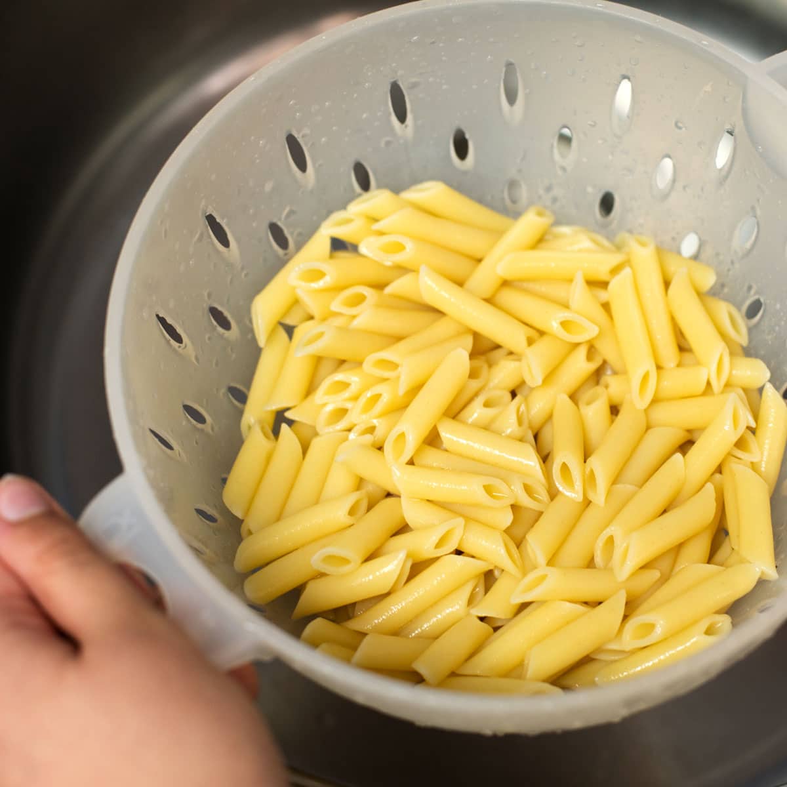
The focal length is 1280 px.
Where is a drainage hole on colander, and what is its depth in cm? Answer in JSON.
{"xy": [622, 106], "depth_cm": 45.8}
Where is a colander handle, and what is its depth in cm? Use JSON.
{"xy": [172, 576], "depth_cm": 35.5}
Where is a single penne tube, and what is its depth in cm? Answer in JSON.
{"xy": [580, 585], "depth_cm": 40.4}
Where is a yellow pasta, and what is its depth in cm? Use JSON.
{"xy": [633, 337], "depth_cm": 43.8}
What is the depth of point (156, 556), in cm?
35.8
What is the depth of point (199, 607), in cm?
35.3
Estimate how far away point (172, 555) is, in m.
0.356
